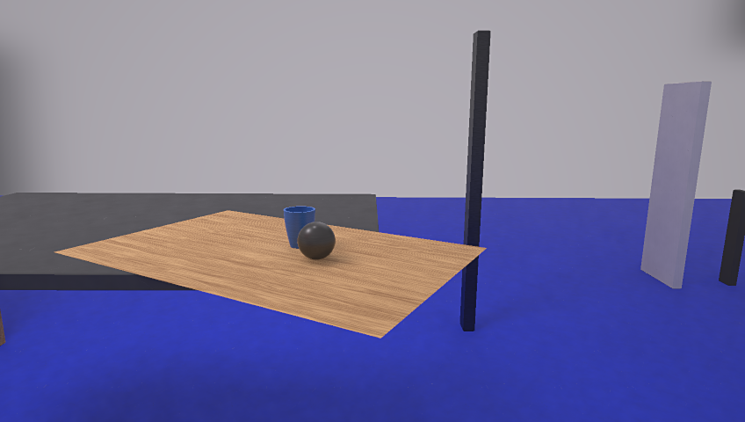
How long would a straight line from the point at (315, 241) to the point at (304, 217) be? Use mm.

95 mm

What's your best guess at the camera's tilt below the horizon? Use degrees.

12°

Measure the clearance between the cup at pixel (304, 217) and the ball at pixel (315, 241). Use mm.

31 mm

